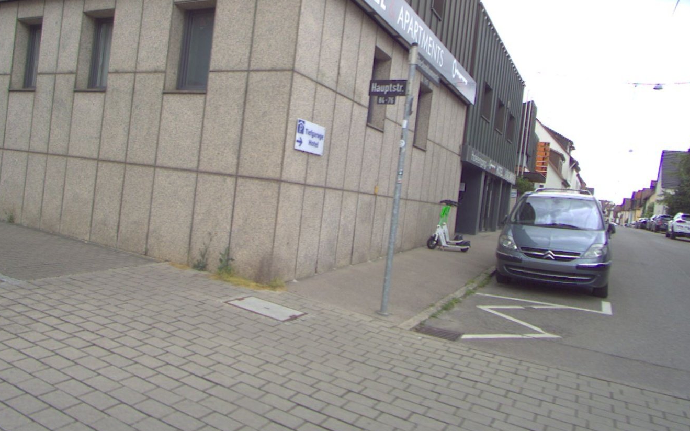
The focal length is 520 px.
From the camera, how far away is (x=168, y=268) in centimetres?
715

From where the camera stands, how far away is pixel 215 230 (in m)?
7.15

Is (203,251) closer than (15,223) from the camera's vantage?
Yes

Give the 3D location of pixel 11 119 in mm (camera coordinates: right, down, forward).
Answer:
(-6418, -1771, 9282)

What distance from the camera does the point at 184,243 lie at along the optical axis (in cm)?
742

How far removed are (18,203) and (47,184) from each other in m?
0.90

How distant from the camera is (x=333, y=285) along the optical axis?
7459mm

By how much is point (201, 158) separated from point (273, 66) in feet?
5.50

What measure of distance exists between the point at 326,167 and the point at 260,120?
1355 mm

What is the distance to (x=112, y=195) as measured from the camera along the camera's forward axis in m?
8.06

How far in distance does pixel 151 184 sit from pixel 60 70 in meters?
3.06

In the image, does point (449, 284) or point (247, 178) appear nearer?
point (247, 178)

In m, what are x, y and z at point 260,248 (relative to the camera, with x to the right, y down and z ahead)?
(-1.13, 0.43, 6.82)

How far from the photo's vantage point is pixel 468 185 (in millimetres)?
18459

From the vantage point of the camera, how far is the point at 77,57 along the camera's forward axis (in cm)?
853

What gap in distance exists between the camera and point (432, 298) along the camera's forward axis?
7.80 meters

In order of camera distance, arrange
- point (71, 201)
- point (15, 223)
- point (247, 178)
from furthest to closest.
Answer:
point (15, 223) > point (71, 201) > point (247, 178)

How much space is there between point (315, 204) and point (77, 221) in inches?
166

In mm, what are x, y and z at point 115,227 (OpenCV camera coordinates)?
(-3715, 196, 8028)

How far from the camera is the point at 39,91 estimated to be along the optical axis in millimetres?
8915

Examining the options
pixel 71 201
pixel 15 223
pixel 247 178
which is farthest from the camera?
pixel 15 223

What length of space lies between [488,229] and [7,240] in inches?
684
